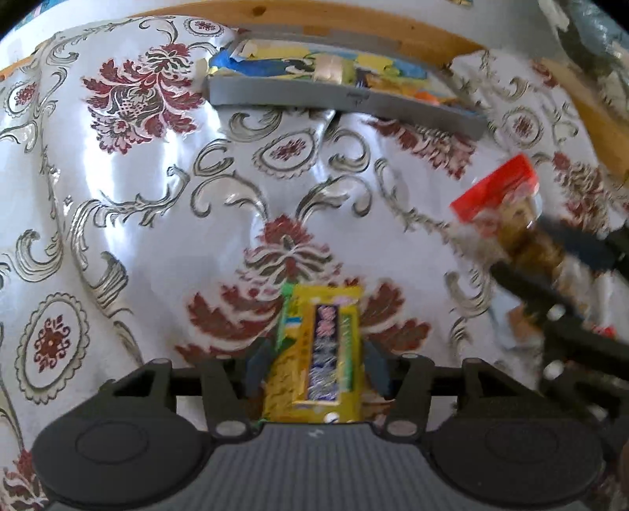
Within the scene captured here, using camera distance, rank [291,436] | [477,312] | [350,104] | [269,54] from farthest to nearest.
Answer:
[269,54]
[350,104]
[477,312]
[291,436]

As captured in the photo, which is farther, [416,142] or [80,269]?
[416,142]

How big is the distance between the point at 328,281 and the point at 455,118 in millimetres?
264

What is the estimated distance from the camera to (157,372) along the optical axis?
80 mm

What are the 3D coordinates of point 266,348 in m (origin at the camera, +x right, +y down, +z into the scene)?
(-0.022, 0.033, 0.125)

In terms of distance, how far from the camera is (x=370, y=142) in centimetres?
27.4

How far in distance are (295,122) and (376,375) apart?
0.914 ft

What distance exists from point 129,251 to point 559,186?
435 mm

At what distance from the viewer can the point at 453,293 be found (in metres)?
0.218

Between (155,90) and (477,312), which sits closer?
(477,312)

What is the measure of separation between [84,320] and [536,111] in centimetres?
56.4

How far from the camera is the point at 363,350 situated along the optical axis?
0.140 metres

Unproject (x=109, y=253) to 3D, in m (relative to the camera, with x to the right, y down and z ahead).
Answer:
(-0.133, -0.013, 0.153)

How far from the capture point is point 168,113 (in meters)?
0.244

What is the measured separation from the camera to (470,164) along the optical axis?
0.931 feet

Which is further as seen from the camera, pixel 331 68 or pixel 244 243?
pixel 331 68

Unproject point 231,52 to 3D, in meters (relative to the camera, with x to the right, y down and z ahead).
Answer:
(-0.124, -0.320, 0.320)

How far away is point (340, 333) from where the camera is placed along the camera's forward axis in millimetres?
147

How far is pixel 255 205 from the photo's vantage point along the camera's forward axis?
0.229 m

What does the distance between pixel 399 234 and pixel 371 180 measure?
0.181 ft

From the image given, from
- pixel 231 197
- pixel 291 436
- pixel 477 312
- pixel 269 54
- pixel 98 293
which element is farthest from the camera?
pixel 269 54

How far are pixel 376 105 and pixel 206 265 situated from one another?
0.250 metres

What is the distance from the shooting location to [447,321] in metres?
0.198
